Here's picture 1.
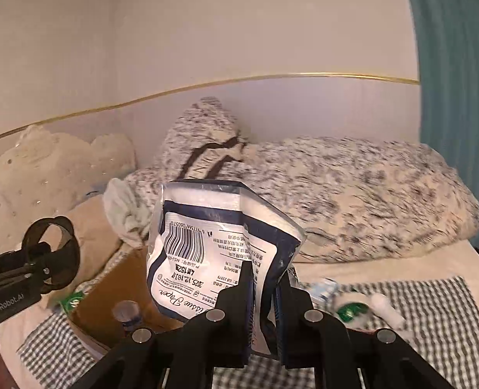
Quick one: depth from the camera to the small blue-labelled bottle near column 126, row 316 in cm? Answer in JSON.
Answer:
{"answer_cm": 39.7}
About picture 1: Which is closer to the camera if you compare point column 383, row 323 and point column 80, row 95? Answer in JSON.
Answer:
{"answer": "point column 383, row 323"}
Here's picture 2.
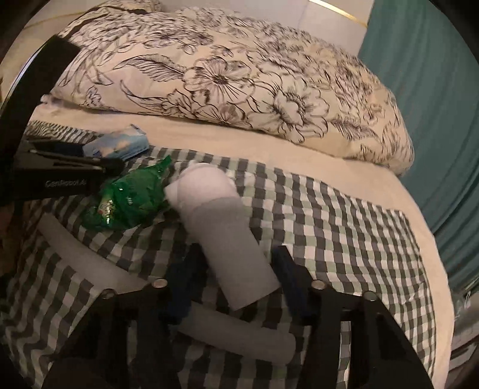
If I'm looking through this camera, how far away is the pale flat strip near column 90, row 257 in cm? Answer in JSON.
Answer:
{"answer_cm": 9.5}
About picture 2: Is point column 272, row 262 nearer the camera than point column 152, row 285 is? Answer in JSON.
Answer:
{"answer": false}
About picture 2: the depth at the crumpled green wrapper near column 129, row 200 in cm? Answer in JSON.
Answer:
{"answer_cm": 11.4}
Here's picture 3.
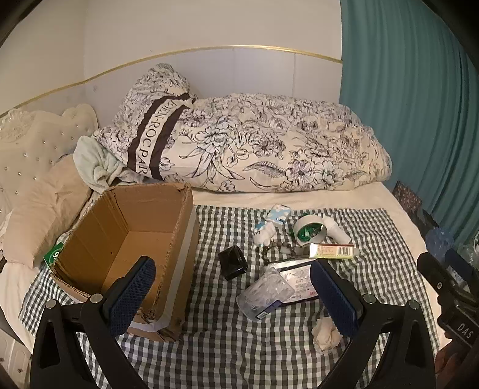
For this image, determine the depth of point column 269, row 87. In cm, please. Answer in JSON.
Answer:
{"answer_cm": 108.5}
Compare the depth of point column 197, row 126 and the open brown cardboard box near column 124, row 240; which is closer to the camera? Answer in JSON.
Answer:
{"answer": "open brown cardboard box near column 124, row 240"}
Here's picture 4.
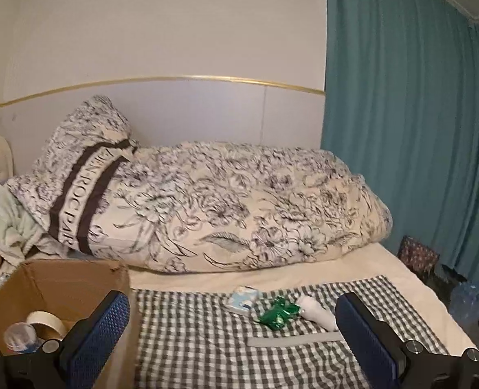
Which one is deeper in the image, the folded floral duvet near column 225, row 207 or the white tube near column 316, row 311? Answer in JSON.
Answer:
{"answer": "folded floral duvet"}
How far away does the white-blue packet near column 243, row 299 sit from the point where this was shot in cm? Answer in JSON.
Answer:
{"answer_cm": 49.4}
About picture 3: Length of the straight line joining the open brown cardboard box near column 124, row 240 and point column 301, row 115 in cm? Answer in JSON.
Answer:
{"answer_cm": 81.3}
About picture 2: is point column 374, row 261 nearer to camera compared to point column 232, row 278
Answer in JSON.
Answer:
{"answer": false}
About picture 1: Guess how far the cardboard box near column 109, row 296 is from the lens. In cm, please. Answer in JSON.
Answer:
{"answer_cm": 42.5}
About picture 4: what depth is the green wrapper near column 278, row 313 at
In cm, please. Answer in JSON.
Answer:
{"answer_cm": 44.5}
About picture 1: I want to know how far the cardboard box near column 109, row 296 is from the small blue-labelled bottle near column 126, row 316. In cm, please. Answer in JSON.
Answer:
{"answer_cm": 6.4}
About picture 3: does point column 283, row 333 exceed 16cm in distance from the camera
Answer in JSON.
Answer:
{"answer": true}
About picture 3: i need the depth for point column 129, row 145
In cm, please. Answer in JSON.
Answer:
{"answer_cm": 54.1}
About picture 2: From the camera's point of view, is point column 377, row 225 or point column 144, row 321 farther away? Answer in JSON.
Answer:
{"answer": "point column 377, row 225"}
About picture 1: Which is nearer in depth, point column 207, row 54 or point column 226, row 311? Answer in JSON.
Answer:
{"answer": "point column 226, row 311"}
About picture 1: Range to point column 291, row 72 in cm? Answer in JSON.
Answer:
{"answer_cm": 116.7}
